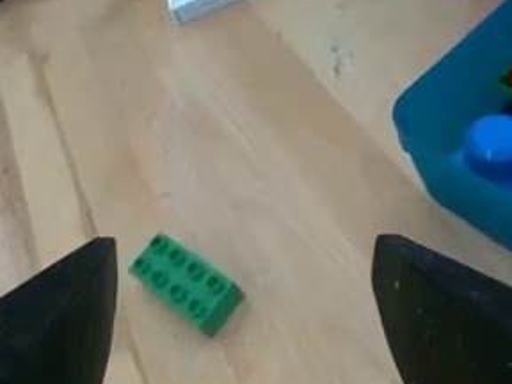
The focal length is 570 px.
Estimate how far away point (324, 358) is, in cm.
29.0
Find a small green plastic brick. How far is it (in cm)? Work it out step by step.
Pixel: (175, 272)
Endpoints: (170, 304), (203, 260)
Size in the image = sqrt((203 - 170)^2 + (304 - 260)^2) = 55 px
Actual size ≈ 3.1 cm
Depth = focal length * actual size / size in the image = 570 * 3.1 / 55 = 32.1 cm
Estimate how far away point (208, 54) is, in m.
0.458
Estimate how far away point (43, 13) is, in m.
0.602
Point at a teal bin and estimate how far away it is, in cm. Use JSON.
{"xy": [456, 93], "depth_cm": 29.8}
